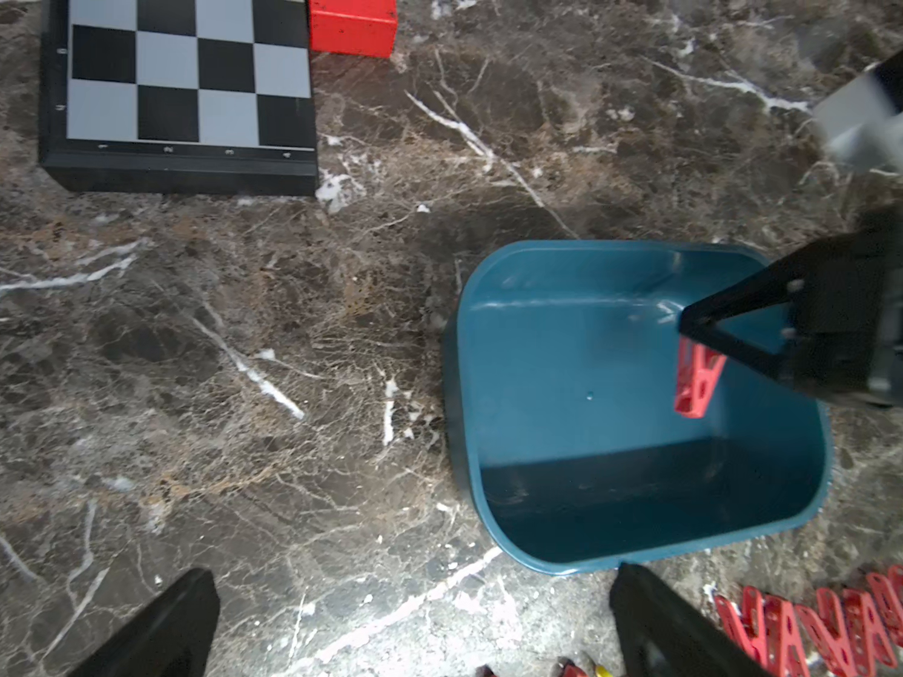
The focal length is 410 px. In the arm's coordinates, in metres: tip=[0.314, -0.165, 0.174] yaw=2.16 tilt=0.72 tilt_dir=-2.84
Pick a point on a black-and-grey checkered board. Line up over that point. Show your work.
Black-and-grey checkered board: pixel (183, 71)
Where the gripper would land: (346, 499)
Error right in the image ≈ -0.103 m
Error up in the image ≈ 0.228 m
Image right, in the arm's axes = (cos(yaw), sin(yaw)) = (cos(2.16), sin(2.16)) = (-0.556, 0.831)
Image up, in the arm's axes = (-sin(yaw), cos(yaw)) = (-0.831, -0.556)
Move = error right · image right + error up · image up = -0.103 · (-0.556, 0.831) + 0.228 · (-0.831, -0.556) = (-0.132, -0.212) m
Goal = tip + move = (0.314, -0.165) + (-0.132, -0.212) = (0.182, -0.377) m
Distance to move = √((-0.132)² + (-0.212)²) = 0.250 m
Lined up before the move (within 0.02 m)? 0.250 ≥ 0.02, so no
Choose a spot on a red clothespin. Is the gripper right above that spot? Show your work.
Red clothespin: pixel (700, 361)
Where the gripper would land: (346, 499)
Error right in the image ≈ 0.201 m
Error up in the image ≈ 0.075 m
Image right, in the arm's axes = (cos(yaw), sin(yaw)) = (cos(2.16), sin(2.16)) = (-0.556, 0.831)
Image up, in the arm's axes = (-sin(yaw), cos(yaw)) = (-0.831, -0.556)
Move = error right · image right + error up · image up = 0.201 · (-0.556, 0.831) + 0.075 · (-0.831, -0.556) = (-0.174, 0.125) m
Goal = tip + move = (0.314, -0.165) + (-0.174, 0.125) = (0.140, -0.040) m
Distance to move = √((-0.174)² + 0.125²) = 0.214 m
Lined up (within 0.02 m)? 0.214 ≥ 0.02, so no
